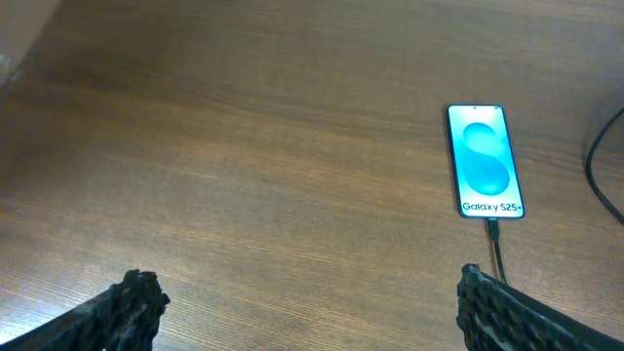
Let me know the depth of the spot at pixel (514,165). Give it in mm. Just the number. 399
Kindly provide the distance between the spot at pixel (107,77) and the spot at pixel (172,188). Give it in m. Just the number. 0.220
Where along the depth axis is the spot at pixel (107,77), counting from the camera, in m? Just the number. 0.472
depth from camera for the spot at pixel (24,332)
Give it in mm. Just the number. 346
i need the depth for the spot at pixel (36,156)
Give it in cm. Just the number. 42.5
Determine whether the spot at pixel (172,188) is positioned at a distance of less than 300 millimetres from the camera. No.
